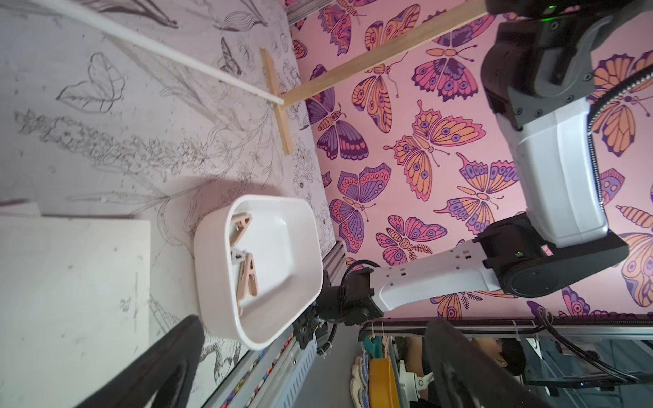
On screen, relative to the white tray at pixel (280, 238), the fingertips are lower.
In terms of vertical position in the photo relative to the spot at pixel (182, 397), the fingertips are further up.
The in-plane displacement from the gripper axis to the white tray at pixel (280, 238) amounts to 6.9 centimetres left and 17.0 centimetres down.
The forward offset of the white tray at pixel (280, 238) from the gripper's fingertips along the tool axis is 29.5 centimetres.
